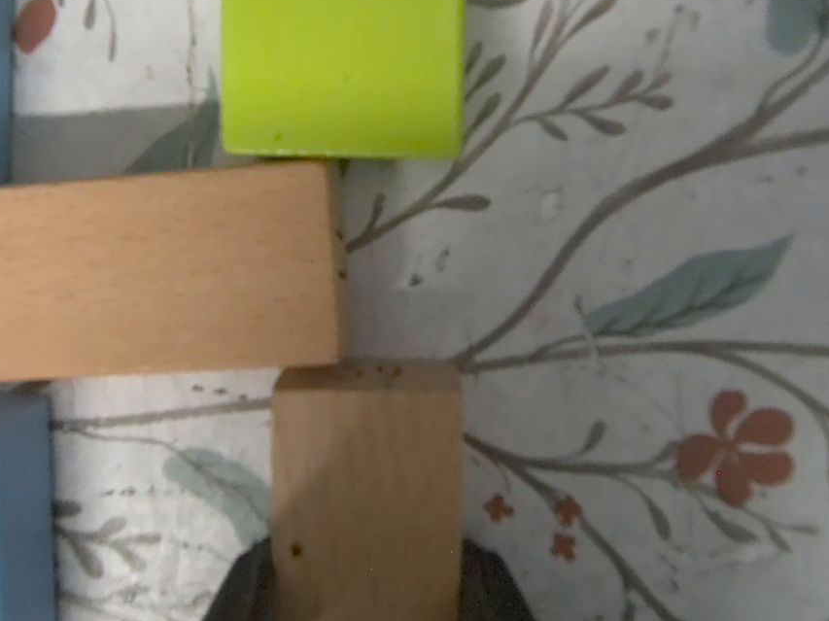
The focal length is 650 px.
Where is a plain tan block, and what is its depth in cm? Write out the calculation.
Position in the image: (167, 272)
Edges: (58, 184), (73, 377)
Size in the image = √((73 - 58)² + (377 - 184)²) = 194 px
True size ≈ 2.4 cm
Depth = focal length × true size / size in the image = 650 × 2.4 / 194 = 8.0 cm
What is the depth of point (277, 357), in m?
0.084
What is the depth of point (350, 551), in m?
0.083
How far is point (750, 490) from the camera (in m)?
0.094
